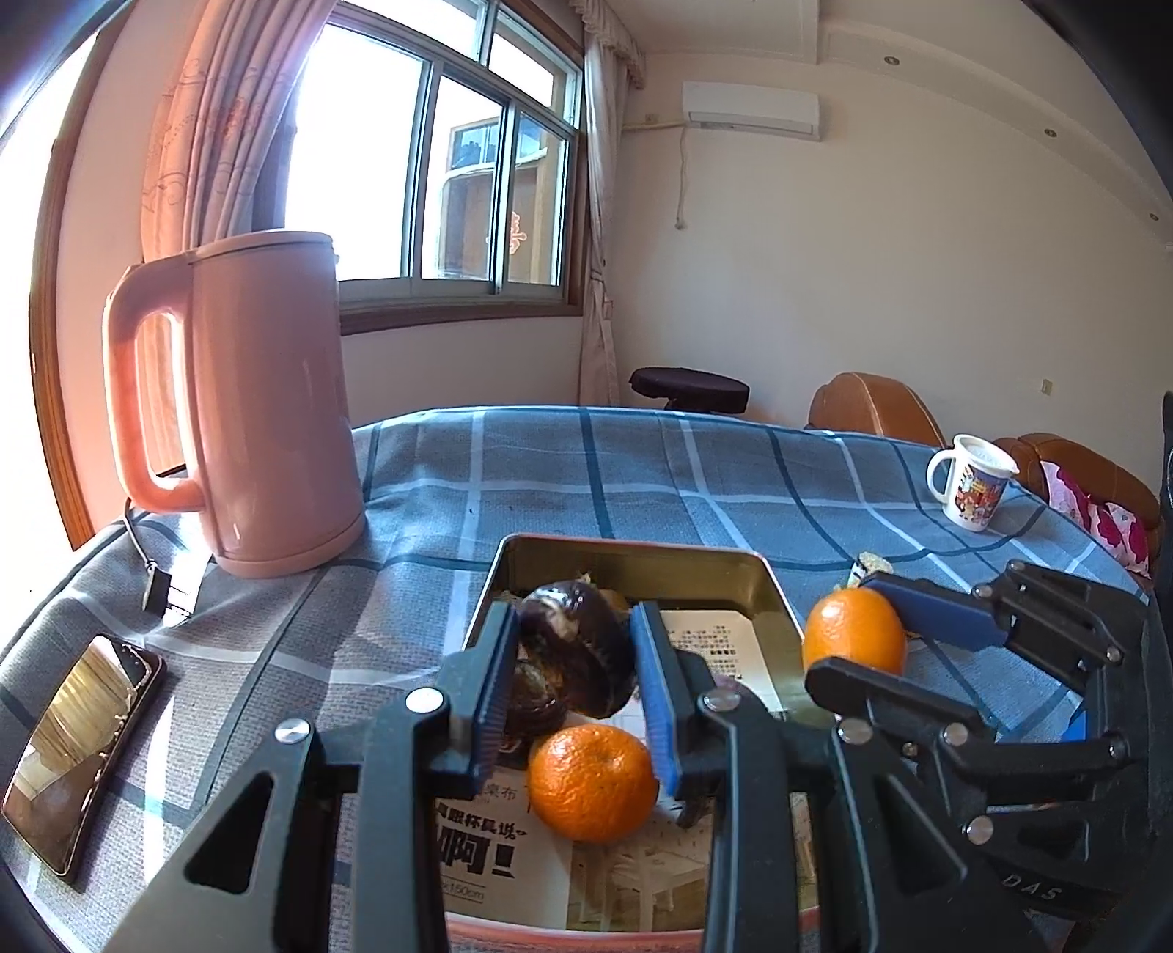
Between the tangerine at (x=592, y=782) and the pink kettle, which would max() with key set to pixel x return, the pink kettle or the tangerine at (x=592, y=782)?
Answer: the tangerine
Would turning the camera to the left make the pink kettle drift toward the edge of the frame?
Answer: no
